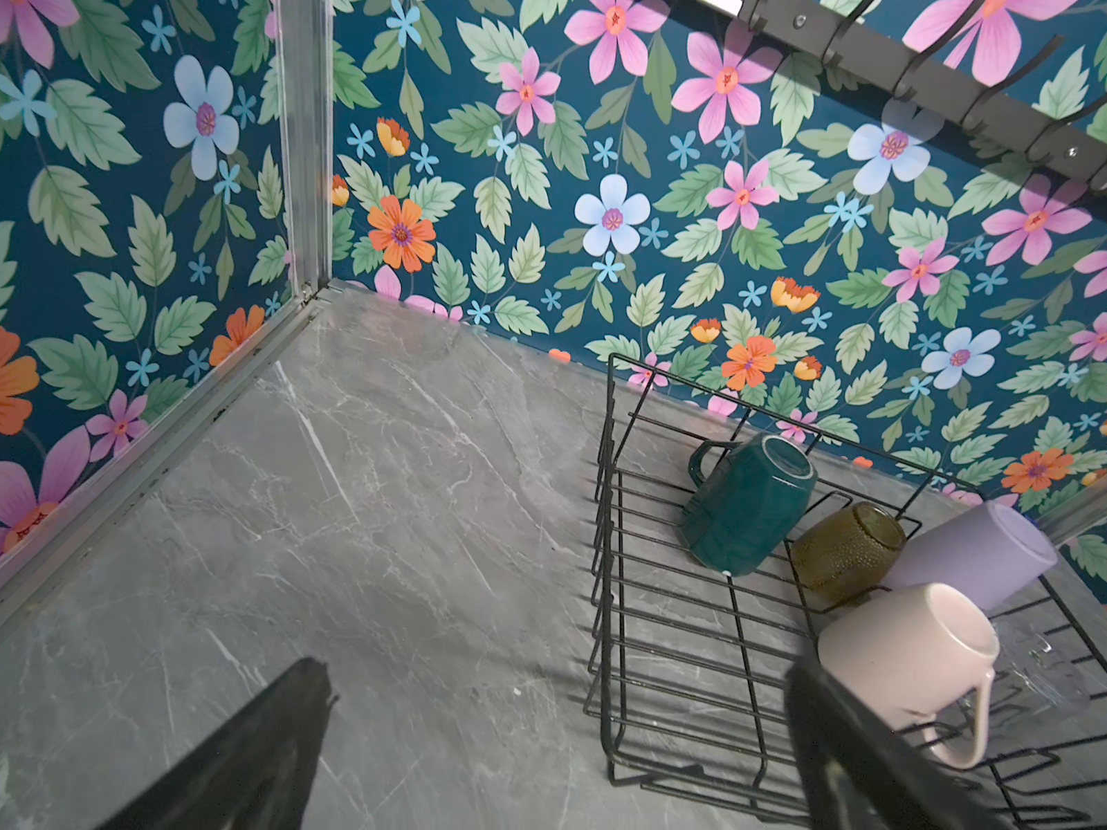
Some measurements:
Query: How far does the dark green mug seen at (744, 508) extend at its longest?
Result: close to 128 mm
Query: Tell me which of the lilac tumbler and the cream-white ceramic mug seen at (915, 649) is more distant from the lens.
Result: The lilac tumbler lies farther out.
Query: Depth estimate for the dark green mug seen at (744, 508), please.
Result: That's 398 mm.
